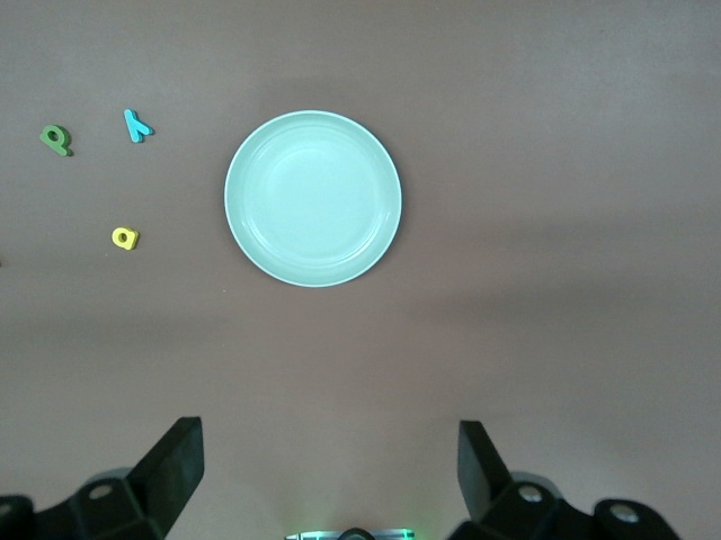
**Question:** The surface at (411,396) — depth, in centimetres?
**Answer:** The surface at (411,396) is at a depth of 59.3 cm.

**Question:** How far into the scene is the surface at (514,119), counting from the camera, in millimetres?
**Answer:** The depth of the surface at (514,119) is 491 mm.

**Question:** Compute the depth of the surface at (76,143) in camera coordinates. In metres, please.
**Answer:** Measured from the camera, the surface at (76,143) is 0.492 m away.

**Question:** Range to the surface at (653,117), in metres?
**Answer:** The distance between the lens and the surface at (653,117) is 0.492 m.

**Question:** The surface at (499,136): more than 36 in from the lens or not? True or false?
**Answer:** False

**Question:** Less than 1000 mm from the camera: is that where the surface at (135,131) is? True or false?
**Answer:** True

